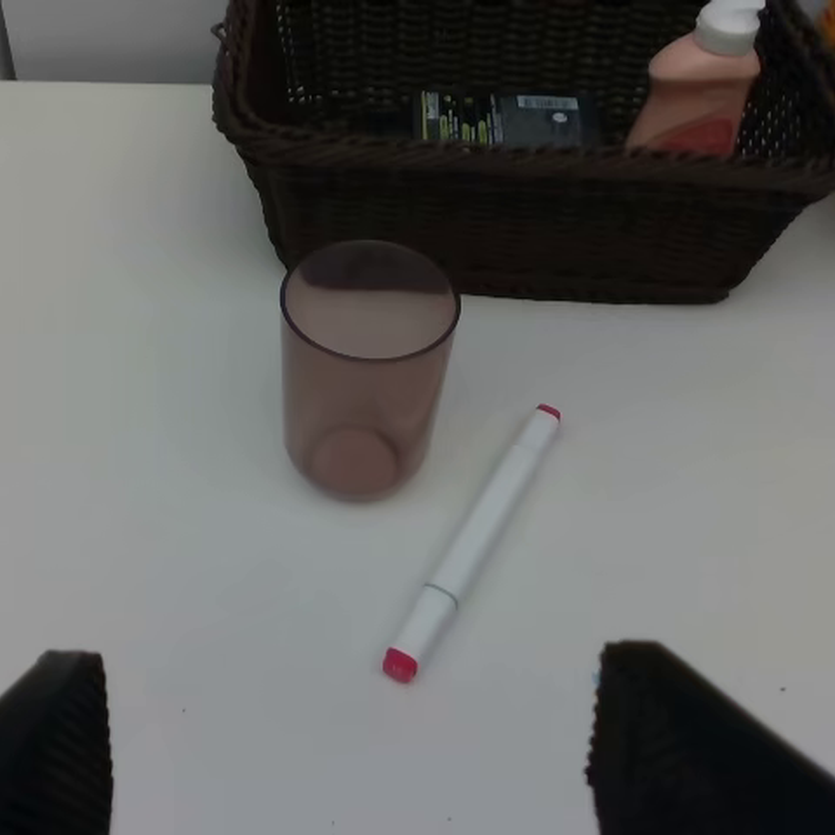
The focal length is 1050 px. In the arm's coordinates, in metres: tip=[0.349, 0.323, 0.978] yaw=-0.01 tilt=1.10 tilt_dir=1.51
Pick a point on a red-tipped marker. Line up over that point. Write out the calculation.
Red-tipped marker: pixel (480, 538)
Where the gripper would land: below the image
Gap right in the image: about 0.087 m
Gap up in the image: about 0.186 m
Image right, in the arm's axes = (cos(yaw), sin(yaw)) = (cos(-0.01), sin(-0.01)) = (1.000, -0.010)
Image up, in the arm's axes = (-sin(yaw), cos(yaw)) = (0.010, 1.000)
Move = gap right * image right + gap up * image up = 0.087 * (1.000, -0.010) + 0.186 * (0.010, 1.000) = (0.089, 0.185) m
New position = tip + move = (0.349, 0.323) + (0.089, 0.185) = (0.438, 0.508) m
Distance to move = sqrt(0.089^2 + 0.185^2) = 0.205 m
Lined up before moving (within 0.02 m)? 0.205 >= 0.02, so no
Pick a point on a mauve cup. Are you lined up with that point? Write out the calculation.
Mauve cup: pixel (369, 371)
Where the gripper would land: below the image
Gap right in the image: about 0.032 m
Gap up in the image: about 0.205 m
Image right, in the arm's axes = (cos(yaw), sin(yaw)) = (cos(-0.01), sin(-0.01)) = (1.000, -0.010)
Image up, in the arm's axes = (-sin(yaw), cos(yaw)) = (0.010, 1.000)
Move = gap right * image right + gap up * image up = 0.032 * (1.000, -0.010) + 0.205 * (0.010, 1.000) = (0.034, 0.205) m
New position = tip + move = (0.349, 0.323) + (0.034, 0.205) = (0.383, 0.528) m
Distance to move = sqrt(0.034^2 + 0.205^2) = 0.208 m
Lined up (within 0.02 m)? 0.208 >= 0.02, so no
